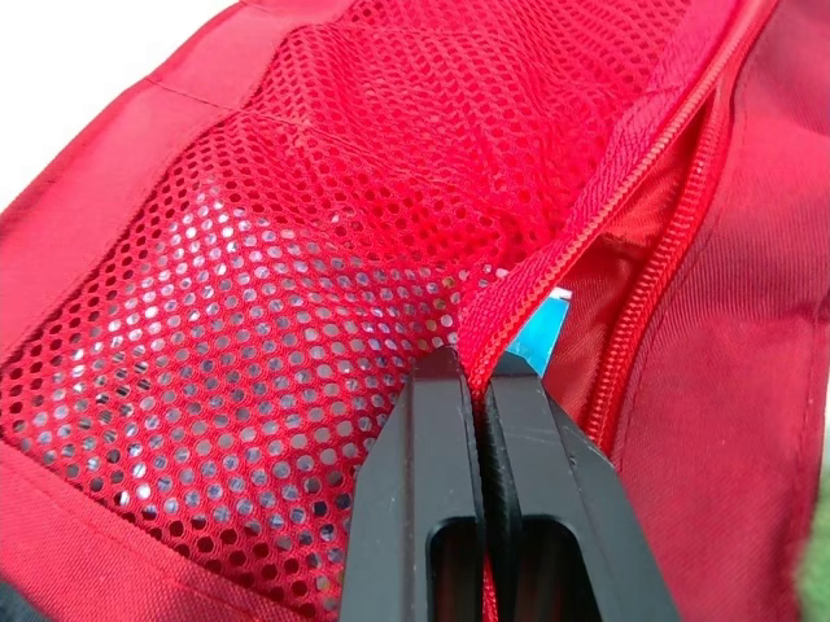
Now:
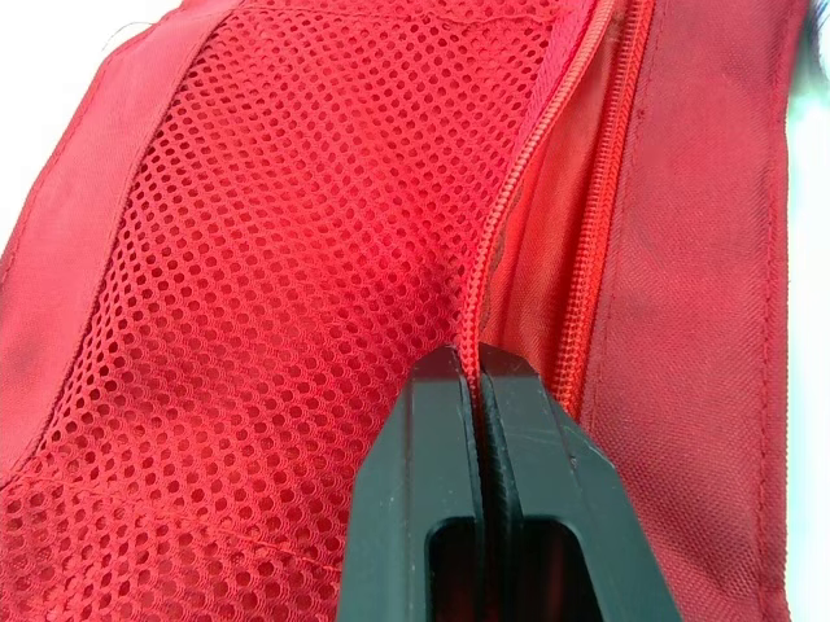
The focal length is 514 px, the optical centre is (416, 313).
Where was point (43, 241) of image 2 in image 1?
[244, 32]
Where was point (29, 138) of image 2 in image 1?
out of view
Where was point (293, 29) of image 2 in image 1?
out of view
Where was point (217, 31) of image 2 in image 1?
out of view
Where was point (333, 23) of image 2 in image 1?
out of view
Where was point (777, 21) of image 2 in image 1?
out of view
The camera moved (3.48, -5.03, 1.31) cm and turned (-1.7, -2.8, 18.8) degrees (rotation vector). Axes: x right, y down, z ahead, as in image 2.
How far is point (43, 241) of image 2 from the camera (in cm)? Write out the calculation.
Match in image 1: (244, 32)
Lens distortion: small
Without the rotation = (244, 32) rotated by (1.7, 2.8, -18.8) degrees = (186, 84)
Shift in y = 84 - 241 = -157 px
Pixels from centre = 84 - 313 = -229 px
Depth = (focal length * move down - pixels from centre * move ahead) / shift = (514 * (-5.03) - (-229) * 1.31) / (-157) = (-2585.42 - (-299.99)) / (-157) = -2285.43 / (-157) = 14.6 cm
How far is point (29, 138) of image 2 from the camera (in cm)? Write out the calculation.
Match in image 1: out of view, so can't triangulate
Depth ≈ 16.7 cm
